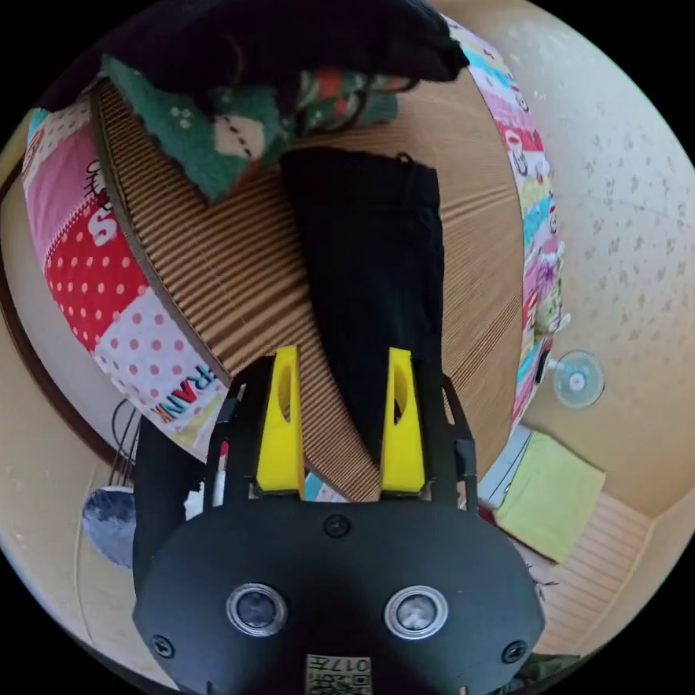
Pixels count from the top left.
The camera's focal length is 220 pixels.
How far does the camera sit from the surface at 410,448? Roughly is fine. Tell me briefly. Estimated at 7 centimeters.
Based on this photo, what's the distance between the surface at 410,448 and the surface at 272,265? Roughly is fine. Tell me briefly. Around 19 centimeters.
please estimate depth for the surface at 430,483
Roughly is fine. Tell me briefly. Somewhere near 6 centimeters.
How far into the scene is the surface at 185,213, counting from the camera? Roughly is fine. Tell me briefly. Estimated at 14 centimeters.
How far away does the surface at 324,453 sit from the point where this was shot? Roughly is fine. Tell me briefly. 27 centimeters or so.
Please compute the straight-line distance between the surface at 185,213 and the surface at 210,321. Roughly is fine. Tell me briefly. About 10 centimeters.
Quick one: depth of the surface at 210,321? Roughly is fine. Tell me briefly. That's 17 centimeters.
